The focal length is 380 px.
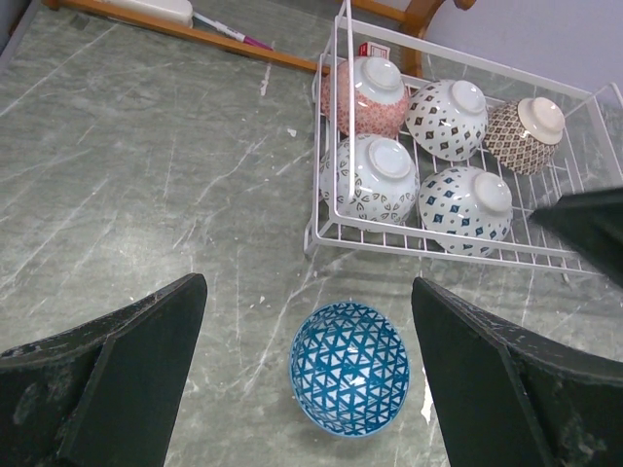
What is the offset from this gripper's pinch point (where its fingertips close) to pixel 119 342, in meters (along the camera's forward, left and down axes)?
(-0.063, 0.045, 0.006)

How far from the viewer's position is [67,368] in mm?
69

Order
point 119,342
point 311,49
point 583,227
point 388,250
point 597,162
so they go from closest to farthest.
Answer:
point 119,342, point 583,227, point 388,250, point 311,49, point 597,162

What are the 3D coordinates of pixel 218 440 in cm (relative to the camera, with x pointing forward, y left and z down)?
(33.9, 8.2, 18.3)

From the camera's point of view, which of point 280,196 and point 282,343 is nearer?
point 282,343

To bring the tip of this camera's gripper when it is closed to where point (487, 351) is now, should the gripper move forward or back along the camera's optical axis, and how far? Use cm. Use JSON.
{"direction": "back", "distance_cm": 6.5}

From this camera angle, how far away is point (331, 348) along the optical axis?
382 millimetres

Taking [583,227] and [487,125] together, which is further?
[487,125]

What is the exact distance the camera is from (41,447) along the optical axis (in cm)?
6.6

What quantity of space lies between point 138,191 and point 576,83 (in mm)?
807

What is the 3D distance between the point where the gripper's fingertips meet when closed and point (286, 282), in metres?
0.267

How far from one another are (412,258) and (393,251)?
0.208 feet

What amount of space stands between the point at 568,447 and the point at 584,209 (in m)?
0.234

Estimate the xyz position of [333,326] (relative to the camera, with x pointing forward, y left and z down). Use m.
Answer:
(0.384, -0.023, 0.091)

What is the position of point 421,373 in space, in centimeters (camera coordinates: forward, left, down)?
(42.1, -12.4, 15.2)

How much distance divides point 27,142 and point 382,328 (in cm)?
40.6

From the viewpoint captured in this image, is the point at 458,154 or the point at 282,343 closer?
the point at 282,343

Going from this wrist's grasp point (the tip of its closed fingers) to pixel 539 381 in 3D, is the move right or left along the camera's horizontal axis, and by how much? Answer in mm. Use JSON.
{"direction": "right", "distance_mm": 38}

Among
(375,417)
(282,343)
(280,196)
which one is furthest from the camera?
(280,196)

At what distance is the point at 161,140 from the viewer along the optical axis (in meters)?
0.432

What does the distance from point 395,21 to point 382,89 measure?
273 millimetres

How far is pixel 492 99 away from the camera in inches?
23.10

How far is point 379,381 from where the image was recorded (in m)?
0.358

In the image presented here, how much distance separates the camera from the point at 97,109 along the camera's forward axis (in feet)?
1.387

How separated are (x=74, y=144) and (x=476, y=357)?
17.45 inches

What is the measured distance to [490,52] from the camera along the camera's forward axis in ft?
2.226

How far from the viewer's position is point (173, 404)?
0.392 ft
